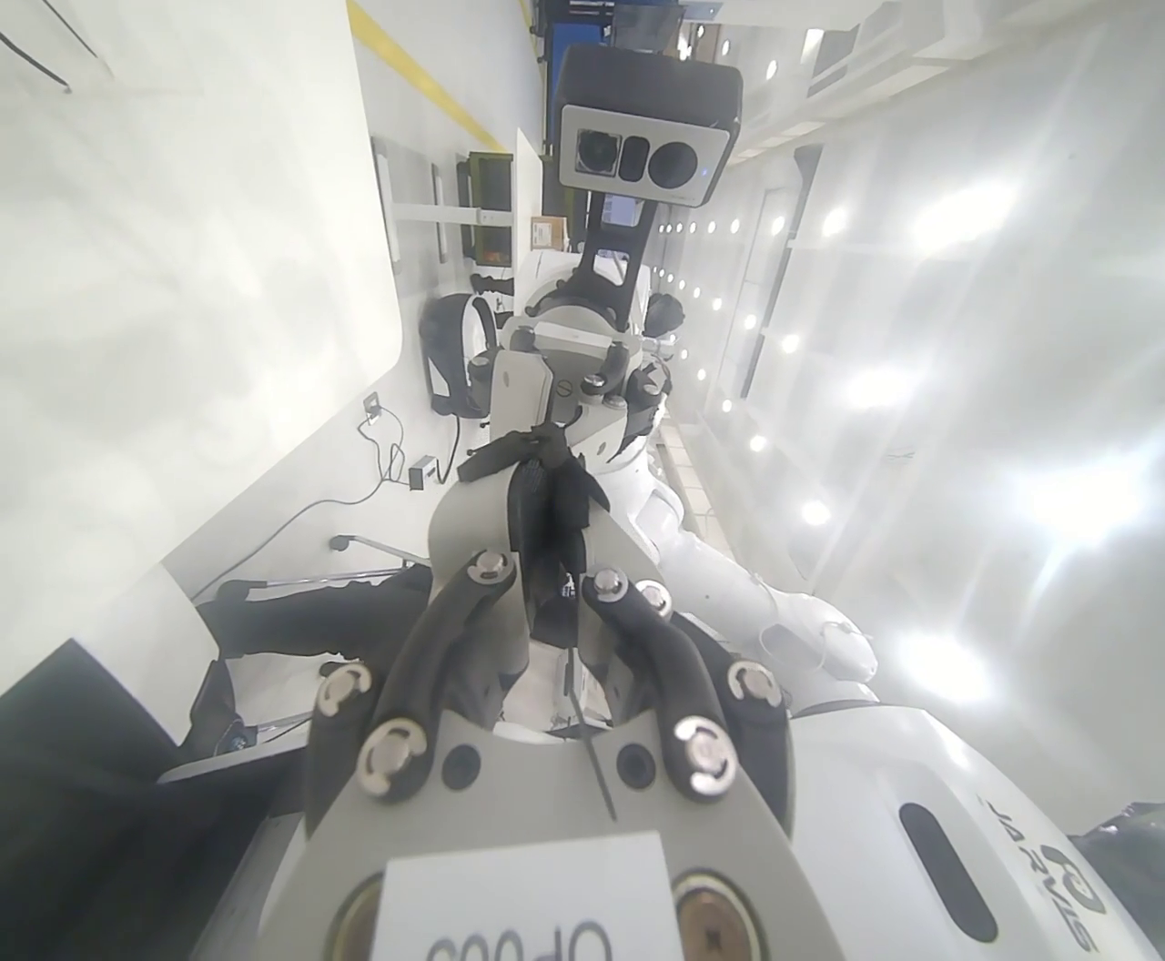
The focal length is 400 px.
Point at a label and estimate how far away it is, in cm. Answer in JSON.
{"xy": [596, 899], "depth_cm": 4.6}
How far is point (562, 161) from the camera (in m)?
0.161
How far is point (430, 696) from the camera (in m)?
0.068
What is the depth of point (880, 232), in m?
4.344
